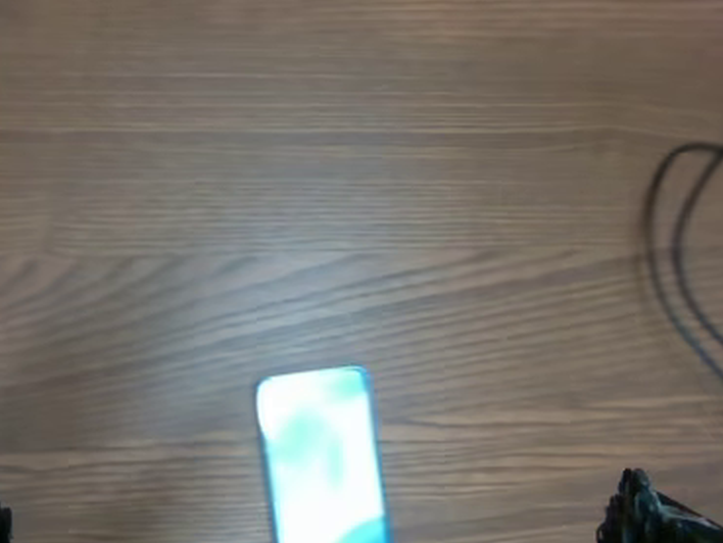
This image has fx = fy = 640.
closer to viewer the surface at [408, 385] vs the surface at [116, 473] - the surface at [116, 473]
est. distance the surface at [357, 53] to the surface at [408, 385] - 254mm
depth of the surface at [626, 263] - 525mm
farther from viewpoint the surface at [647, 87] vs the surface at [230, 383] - the surface at [647, 87]
